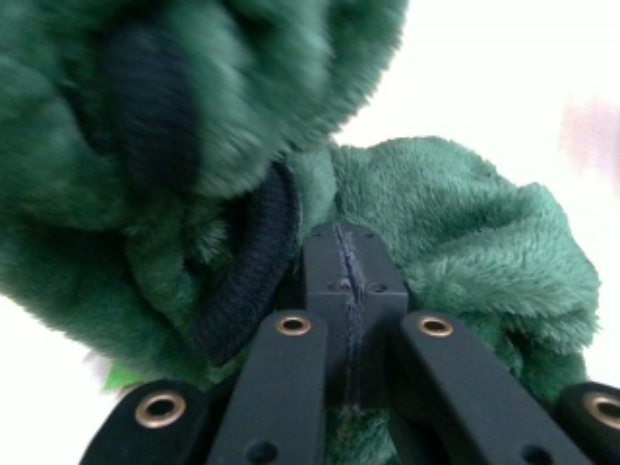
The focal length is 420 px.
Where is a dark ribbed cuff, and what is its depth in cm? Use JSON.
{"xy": [252, 262], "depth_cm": 9.0}
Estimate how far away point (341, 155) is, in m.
0.129
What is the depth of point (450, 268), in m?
0.092
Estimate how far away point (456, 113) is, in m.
0.195
